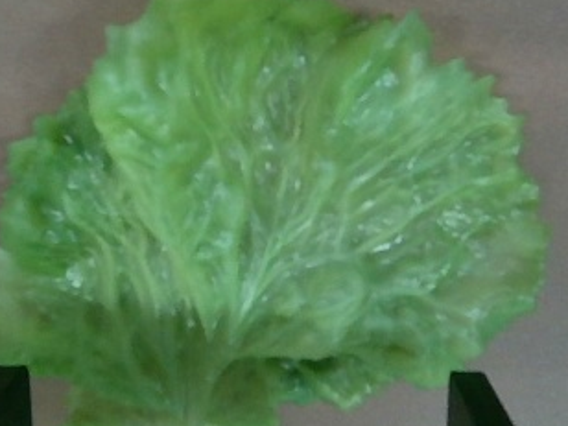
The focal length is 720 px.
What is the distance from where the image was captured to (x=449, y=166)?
15.1 centimetres

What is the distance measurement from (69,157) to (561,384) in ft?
0.47

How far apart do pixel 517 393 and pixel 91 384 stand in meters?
0.11

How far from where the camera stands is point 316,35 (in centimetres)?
13.8

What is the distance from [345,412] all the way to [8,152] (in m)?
0.11

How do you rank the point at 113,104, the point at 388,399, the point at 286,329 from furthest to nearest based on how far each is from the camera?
the point at 388,399
the point at 286,329
the point at 113,104

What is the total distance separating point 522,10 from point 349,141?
47 mm

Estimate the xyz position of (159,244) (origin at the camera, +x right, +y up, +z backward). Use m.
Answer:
(-0.026, -0.006, -0.150)

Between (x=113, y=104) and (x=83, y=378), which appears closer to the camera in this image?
(x=113, y=104)

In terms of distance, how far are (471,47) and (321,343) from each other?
0.233 ft

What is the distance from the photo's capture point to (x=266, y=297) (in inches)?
5.95

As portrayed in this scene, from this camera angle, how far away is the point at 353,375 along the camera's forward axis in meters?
0.19

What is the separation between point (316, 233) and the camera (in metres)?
0.15

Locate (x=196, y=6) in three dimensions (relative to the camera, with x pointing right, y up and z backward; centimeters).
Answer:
(-1.6, 3.9, -13.0)

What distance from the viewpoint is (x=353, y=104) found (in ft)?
0.46

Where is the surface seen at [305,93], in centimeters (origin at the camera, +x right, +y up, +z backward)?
(0.4, 2.4, -13.8)

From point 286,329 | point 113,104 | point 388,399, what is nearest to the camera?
point 113,104

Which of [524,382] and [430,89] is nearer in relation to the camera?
[430,89]

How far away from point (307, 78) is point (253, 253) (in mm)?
37

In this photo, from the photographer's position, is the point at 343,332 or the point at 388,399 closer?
the point at 343,332

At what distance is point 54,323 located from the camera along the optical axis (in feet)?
0.53

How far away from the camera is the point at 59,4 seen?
14.0 centimetres

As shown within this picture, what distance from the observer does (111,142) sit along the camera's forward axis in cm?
13.1
